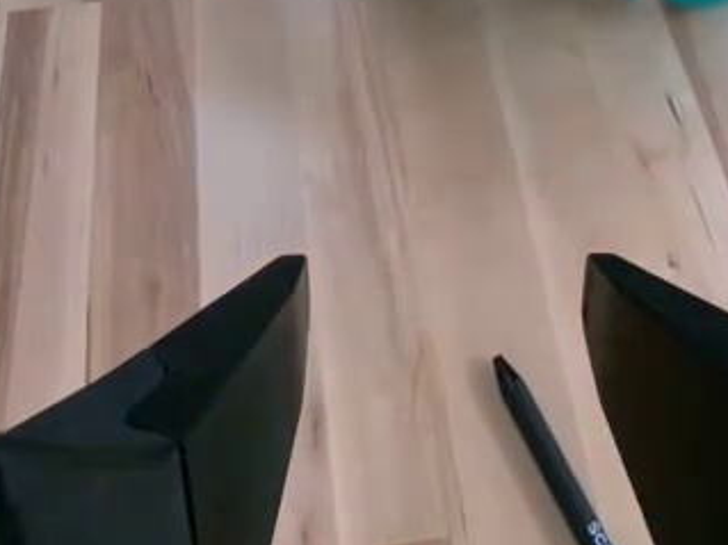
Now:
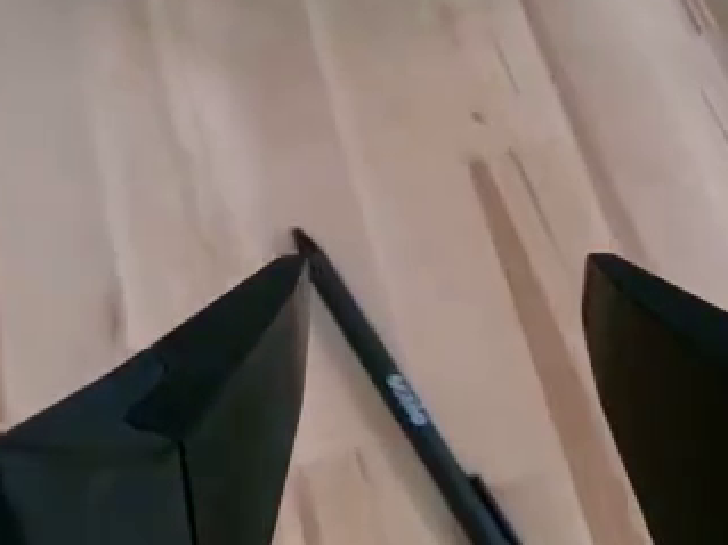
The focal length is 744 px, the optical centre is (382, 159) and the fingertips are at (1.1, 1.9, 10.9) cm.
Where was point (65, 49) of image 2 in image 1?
[281, 161]
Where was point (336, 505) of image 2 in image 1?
out of view
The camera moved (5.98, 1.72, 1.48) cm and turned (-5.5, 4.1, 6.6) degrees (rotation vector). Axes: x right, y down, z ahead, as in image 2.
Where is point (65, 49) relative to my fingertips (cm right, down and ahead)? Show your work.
Match in image 1: (281, 161)
Lens distortion: small
Without the rotation = (281, 161) rotated by (5.5, -4.1, -6.6) degrees = (223, 104)
Disparity in x = 223 - 65 = 158 px
Pixels from centre = 223 - 382 = -159 px
Depth = (focal length * move right - pixels from centre * move ahead) / disparity = (744 * 5.98 - (-159) * 1.48) / 158 = (4449.12 - (-235.32)) / 158 = 4684.44 / 158 = 29.6 cm
Right of the camera = (x - centre x) * depth / focal length = (65 - 382) * 29.6 / 744 = -12.6 cm
Down from the camera = (y - centre y) * depth / focal length = (49 - 159) * 29.6 / 744 = -4.4 cm
Offset = (right, down, depth) - fingertips = (-12.6, -4.4, 29.6) - (1.1, 1.9, 10.9) = (-13.7, -6.3, 18.7) cm
If I closed now, would that point be between the fingertips? no
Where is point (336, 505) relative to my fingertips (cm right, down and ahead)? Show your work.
Match in image 1: out of view, so can't triangulate
Estimated depth: about 23.9 cm
Right of the camera = (x - centre x) * depth / focal length = (336 - 382) * 23.9 / 744 = -1.5 cm
Down from the camera = (y - centre y) * depth / focal length = (505 - 159) * 23.9 / 744 = 11.1 cm
Offset = (right, down, depth) - fingertips = (-1.5, 11.1, 23.9) - (1.1, 1.9, 10.9) = (-2.6, 9.2, 13.0) cm
If I closed now, would that point be between the fingertips? no
